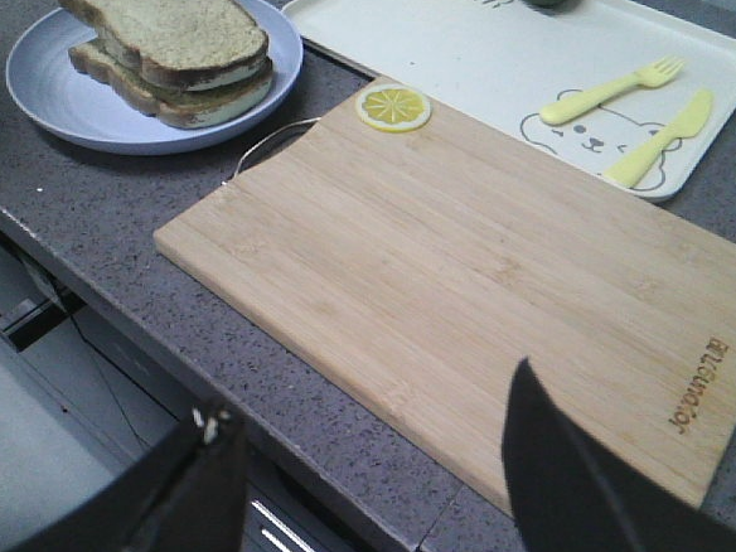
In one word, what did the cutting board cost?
Unknown

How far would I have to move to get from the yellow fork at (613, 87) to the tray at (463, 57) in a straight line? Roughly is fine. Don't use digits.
thirteen centimetres

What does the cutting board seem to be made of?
It seems to be made of wood or bamboo.

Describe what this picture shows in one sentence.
A dark gripper reaches over a speckled countertop that holds a cutting board with a lemon slice on it, a sandwich on a plate, and a white tray with yellow utensils.

